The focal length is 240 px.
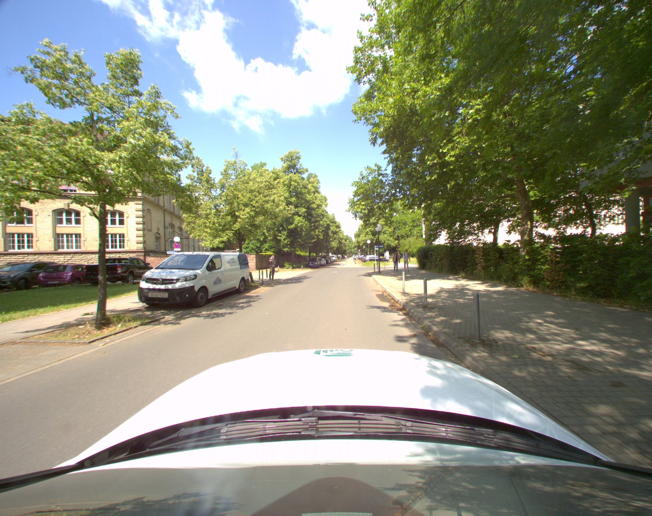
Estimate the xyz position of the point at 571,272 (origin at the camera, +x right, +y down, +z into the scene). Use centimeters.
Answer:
(800, 53, 809)

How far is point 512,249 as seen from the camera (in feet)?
36.0

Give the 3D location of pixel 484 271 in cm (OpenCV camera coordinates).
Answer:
(795, 78, 1256)

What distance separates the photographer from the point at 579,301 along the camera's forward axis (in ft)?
21.3

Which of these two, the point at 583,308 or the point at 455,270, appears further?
the point at 455,270

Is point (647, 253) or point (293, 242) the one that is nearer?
point (647, 253)

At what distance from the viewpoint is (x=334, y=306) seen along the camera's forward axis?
24.8 ft

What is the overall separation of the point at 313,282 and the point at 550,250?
11.0 meters

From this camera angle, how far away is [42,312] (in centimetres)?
721

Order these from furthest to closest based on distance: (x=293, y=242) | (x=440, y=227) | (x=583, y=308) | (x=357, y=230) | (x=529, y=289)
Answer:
(x=357, y=230) > (x=293, y=242) > (x=440, y=227) > (x=529, y=289) > (x=583, y=308)

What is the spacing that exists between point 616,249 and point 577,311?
2.55m

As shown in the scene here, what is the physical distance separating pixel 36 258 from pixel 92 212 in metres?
27.9

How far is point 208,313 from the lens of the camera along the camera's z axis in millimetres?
7258

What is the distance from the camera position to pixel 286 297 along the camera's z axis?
9537 millimetres

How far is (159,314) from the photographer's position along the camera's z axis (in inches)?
287

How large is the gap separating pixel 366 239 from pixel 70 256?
131ft

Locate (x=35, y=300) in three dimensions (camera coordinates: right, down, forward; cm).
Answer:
(-1142, 168, 945)

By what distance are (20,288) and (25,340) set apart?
14.1 meters

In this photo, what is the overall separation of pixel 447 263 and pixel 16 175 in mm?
18737

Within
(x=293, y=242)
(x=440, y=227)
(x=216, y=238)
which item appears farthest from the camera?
(x=293, y=242)

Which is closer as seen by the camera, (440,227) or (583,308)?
(583,308)

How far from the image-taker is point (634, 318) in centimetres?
478

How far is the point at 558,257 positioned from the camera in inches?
360
